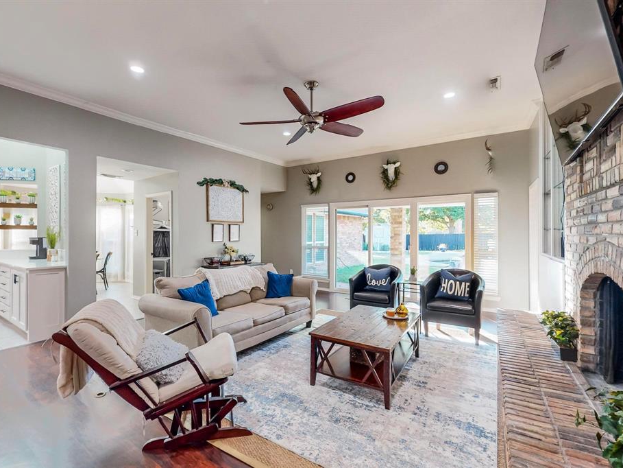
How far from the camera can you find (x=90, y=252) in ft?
13.3

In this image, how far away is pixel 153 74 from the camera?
10.7 ft

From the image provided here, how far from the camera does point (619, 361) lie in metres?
1.82

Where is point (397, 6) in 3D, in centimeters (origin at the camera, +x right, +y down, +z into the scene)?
(64, -169, 222)

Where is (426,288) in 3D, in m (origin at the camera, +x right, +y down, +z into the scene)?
(1.53, 0.72, 3.93)

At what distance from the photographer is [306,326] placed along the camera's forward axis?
4.26 m

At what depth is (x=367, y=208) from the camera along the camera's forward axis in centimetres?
632

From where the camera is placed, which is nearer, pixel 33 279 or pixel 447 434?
pixel 447 434

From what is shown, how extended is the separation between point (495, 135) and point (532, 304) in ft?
9.02

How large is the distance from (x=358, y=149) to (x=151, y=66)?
404 cm

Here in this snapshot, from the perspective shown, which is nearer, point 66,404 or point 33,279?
point 66,404

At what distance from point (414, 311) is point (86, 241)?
16.2 feet

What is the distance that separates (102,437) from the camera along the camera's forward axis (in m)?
2.03

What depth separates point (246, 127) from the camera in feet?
15.9

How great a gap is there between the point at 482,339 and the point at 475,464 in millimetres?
2296

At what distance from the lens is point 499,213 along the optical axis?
4878mm

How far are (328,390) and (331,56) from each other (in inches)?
120

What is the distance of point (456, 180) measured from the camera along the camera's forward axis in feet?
17.2

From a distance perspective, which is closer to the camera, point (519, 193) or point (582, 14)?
point (582, 14)

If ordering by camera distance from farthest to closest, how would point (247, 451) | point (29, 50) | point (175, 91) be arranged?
point (175, 91)
point (29, 50)
point (247, 451)

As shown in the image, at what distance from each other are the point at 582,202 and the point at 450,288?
7.10ft

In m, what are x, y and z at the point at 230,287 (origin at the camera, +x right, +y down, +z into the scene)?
(-1.03, 0.68, 3.88)

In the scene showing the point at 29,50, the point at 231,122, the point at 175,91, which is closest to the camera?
the point at 29,50
